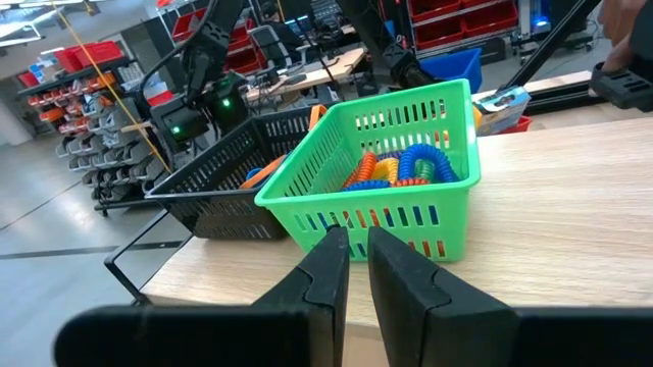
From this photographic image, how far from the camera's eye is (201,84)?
47.7 cm

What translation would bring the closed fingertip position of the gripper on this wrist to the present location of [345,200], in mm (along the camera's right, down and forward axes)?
(-2, -12, 57)

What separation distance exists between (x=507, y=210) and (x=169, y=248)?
248.7cm

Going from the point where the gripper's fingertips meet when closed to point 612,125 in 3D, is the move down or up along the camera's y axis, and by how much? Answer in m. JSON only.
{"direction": "up", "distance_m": 0.064}

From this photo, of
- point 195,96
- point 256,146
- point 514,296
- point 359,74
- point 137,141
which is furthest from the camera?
point 137,141

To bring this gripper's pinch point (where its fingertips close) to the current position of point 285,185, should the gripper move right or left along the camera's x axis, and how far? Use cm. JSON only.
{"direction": "left", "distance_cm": 3.7}

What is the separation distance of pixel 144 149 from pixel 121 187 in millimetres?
472

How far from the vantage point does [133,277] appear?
7.000 ft

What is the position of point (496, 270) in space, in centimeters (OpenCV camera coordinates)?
(8.6, 4.3, 16.9)

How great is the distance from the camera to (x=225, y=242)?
27.6 centimetres

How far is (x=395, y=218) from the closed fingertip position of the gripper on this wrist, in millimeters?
63

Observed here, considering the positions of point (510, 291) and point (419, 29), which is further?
point (419, 29)

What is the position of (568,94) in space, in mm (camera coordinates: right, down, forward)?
(441, -170, 601)

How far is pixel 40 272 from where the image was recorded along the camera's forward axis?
2512mm

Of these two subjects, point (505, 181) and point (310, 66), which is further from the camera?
point (310, 66)

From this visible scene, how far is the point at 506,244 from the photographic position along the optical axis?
0.18 metres

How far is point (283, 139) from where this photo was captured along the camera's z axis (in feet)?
1.18

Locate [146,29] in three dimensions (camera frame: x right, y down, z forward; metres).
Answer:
(-2.651, -2.285, 4.744)

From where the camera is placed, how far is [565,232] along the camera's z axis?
17.6 cm

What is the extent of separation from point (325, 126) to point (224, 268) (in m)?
0.14

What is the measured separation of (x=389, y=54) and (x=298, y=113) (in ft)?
1.10

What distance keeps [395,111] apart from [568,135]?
13.4 centimetres

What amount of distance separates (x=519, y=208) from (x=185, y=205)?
0.762ft

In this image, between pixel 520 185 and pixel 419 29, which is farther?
pixel 419 29

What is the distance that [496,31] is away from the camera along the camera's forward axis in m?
3.59

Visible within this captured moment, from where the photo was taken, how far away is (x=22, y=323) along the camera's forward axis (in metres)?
2.00

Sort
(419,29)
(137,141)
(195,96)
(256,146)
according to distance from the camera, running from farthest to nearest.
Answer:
1. (419,29)
2. (137,141)
3. (195,96)
4. (256,146)
